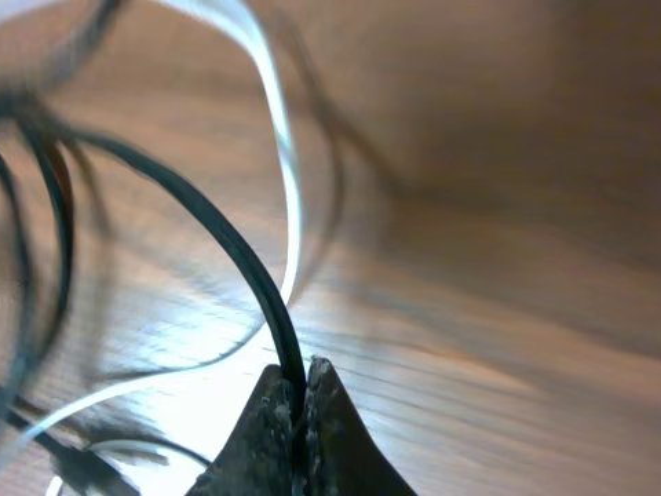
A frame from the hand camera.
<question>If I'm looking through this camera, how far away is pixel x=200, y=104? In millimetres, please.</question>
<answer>154 mm</answer>
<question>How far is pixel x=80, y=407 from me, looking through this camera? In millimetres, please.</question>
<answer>165 mm</answer>
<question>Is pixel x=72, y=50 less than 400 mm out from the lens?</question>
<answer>yes</answer>
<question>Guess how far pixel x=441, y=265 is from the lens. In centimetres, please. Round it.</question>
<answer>15 cm</answer>
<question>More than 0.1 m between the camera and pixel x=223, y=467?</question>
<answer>no</answer>
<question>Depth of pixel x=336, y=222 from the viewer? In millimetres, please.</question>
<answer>153 mm</answer>
